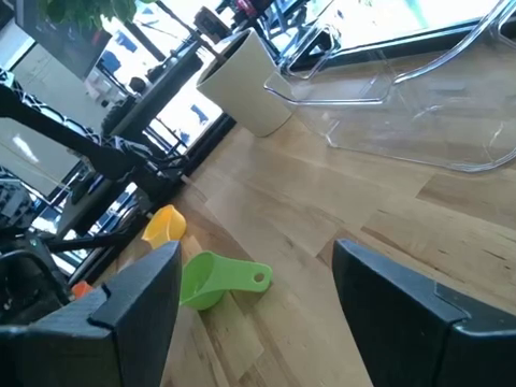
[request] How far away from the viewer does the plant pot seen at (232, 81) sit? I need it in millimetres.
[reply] 525 mm
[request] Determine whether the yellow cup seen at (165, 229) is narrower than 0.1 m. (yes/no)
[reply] Yes
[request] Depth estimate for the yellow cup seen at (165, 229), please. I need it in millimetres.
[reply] 536 mm
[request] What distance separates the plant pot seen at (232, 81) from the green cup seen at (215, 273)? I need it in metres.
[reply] 0.300 m
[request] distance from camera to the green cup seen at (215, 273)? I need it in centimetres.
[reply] 36.7 cm
